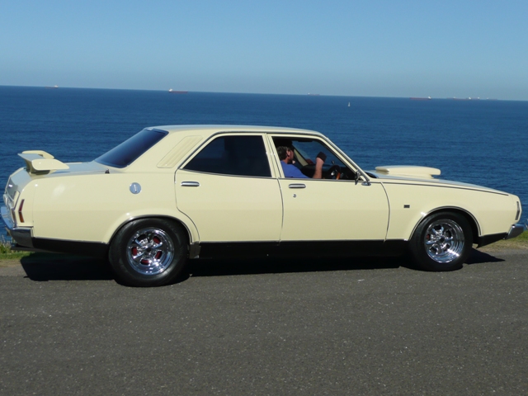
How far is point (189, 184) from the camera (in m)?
8.071
